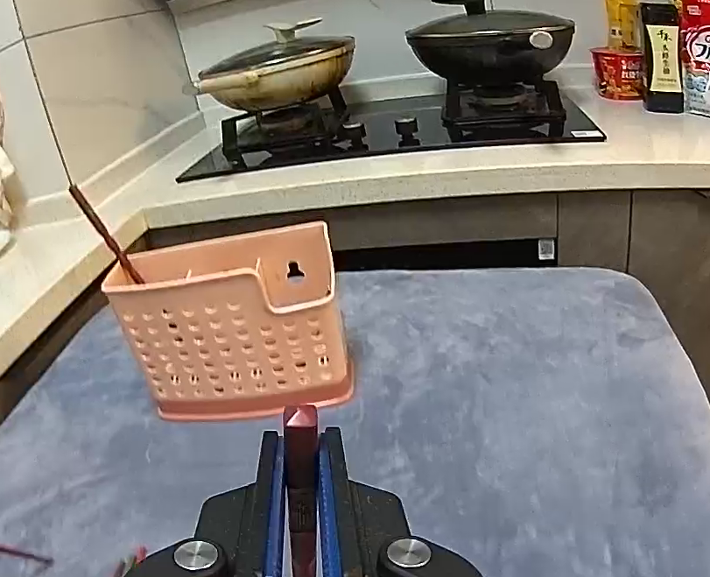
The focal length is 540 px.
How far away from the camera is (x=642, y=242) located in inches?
30.33

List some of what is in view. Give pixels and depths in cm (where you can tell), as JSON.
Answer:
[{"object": "pink holder", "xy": [235, 341], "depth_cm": 42.8}, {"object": "dark red chopstick", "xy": [303, 566]}]

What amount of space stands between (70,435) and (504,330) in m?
0.444

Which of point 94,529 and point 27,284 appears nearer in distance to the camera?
point 94,529

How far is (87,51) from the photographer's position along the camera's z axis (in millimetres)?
918

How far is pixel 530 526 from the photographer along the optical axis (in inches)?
12.95

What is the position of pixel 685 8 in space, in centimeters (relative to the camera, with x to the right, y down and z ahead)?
(67.1, -56.1, 83.0)

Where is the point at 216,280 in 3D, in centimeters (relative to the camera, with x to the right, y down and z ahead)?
(-10.3, -0.6, 39.5)

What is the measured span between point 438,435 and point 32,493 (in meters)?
0.363

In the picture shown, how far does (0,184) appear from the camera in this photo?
84.1 centimetres

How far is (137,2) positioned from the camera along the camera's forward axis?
1.081m

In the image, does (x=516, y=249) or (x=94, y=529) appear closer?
(x=94, y=529)

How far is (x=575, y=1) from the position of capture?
1083 millimetres

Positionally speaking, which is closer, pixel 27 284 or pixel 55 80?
pixel 27 284

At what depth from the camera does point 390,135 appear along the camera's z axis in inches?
37.52

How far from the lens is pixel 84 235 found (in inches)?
31.98

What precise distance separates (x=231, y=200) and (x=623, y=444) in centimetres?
67.4

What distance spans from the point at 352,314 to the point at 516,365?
19.3cm
